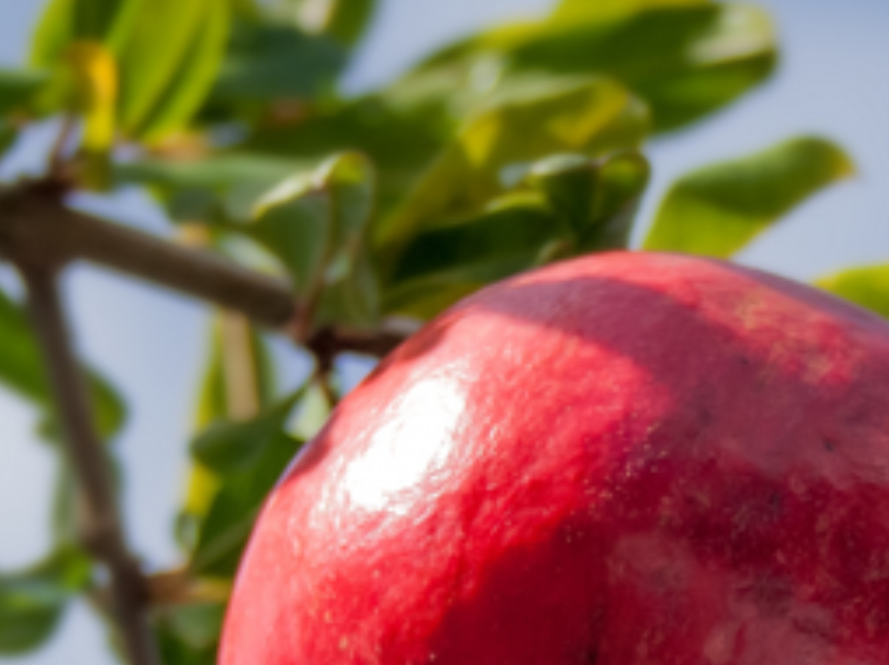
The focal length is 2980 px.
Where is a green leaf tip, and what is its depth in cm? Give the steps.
Location: (743, 197)
Edge pixels: (642, 243), (841, 152)
Apparent span = √((841 − 642)² + (243 − 152)²) = 219 px
Physical span ≈ 2.5 cm
Distance from the camera = focal length × physical span ÷ apparent span = 2980 × 2.5 ÷ 219 = 34.0 cm
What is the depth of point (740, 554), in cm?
23.9
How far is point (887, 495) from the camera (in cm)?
24.5
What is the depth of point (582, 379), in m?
0.25
